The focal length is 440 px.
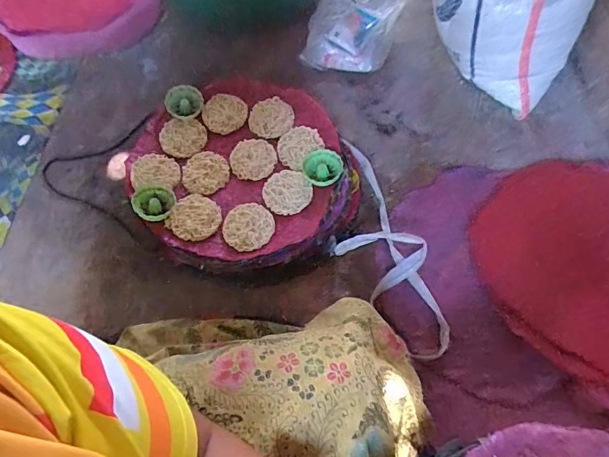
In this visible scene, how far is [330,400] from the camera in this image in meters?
0.405

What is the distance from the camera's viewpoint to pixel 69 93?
829 millimetres

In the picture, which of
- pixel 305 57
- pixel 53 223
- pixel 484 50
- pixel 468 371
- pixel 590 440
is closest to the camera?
pixel 590 440

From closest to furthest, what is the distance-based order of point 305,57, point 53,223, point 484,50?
point 53,223
point 484,50
point 305,57

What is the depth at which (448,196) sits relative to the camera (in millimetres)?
757

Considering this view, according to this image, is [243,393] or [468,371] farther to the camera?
[468,371]

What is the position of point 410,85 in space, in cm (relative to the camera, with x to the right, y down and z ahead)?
(20.4, -27.6, 85.7)

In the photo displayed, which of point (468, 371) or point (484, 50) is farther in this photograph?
point (484, 50)

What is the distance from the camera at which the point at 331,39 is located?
35.75 inches

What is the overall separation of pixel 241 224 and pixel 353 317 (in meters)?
0.244

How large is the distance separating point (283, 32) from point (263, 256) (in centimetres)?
55.1

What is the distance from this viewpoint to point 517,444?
39.6 centimetres

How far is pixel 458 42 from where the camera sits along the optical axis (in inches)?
32.13

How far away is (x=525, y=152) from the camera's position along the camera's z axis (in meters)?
0.792

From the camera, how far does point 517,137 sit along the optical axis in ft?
2.667

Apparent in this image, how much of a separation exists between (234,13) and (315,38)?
7.00 inches

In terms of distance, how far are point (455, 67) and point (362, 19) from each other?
21.0 centimetres

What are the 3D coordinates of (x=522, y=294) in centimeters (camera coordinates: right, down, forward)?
(31.7, 9.6, 65.2)

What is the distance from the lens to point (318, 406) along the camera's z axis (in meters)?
0.403

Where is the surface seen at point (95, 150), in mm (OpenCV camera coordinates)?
(-374, -138, 774)

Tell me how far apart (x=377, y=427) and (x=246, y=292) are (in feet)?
1.074

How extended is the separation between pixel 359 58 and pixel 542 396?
67.2 cm

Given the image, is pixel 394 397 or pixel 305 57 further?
pixel 305 57
